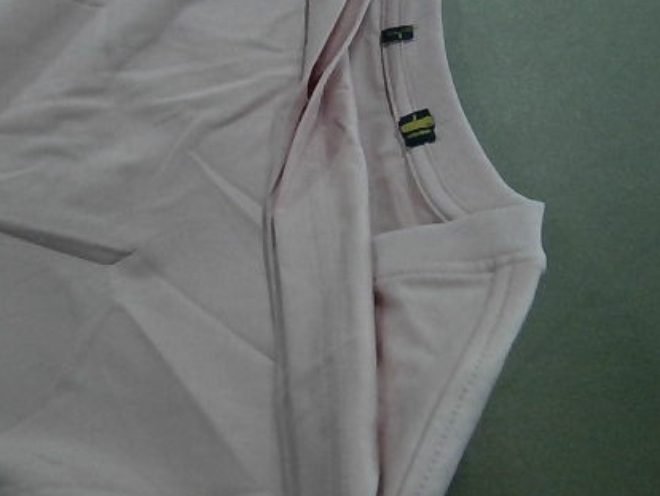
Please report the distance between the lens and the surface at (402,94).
11.1 inches
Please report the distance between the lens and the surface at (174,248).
10.4 inches
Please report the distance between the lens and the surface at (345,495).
8.0 inches
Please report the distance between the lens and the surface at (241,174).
10.8 inches
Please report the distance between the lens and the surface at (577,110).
11.3 inches
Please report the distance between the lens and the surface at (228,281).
10.3 inches
